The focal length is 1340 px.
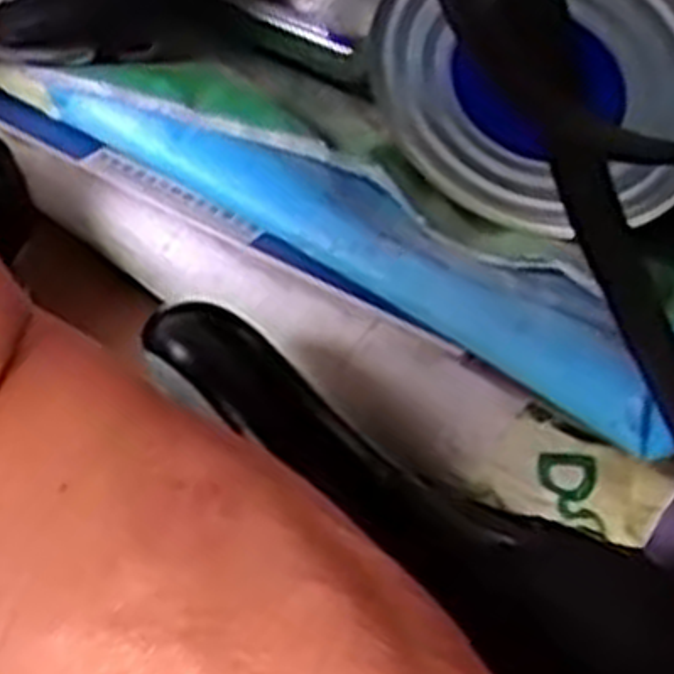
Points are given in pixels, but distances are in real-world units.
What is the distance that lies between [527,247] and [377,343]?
2.91 inches

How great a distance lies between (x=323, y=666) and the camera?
0.185m

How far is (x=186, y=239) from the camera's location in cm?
52.4

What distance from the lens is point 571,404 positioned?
46.2 cm

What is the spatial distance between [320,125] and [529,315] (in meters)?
0.130

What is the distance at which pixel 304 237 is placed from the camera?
50.3cm

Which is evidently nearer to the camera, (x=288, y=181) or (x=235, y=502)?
(x=235, y=502)

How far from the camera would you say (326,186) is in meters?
0.515

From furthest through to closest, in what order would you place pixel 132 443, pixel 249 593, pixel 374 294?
pixel 374 294
pixel 132 443
pixel 249 593

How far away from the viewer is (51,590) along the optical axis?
0.682 feet

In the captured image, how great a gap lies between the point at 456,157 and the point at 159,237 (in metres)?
0.120

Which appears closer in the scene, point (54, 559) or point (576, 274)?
point (54, 559)

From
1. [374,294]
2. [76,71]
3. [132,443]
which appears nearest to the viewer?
[132,443]

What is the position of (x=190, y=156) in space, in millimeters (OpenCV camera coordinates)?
(-58, -72, 528)

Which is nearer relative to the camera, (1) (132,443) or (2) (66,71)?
(1) (132,443)

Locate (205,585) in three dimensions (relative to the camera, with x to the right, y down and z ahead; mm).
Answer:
(-20, 37, 201)

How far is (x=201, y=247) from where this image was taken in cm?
52.1

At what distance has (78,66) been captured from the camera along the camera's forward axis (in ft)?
1.777

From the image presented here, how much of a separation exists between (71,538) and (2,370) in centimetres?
4.4

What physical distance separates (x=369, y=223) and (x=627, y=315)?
0.132 m

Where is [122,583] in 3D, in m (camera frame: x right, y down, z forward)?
(-0.033, 0.038, 0.204)

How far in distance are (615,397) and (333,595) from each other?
0.274 m

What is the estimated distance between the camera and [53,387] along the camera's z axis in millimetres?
244
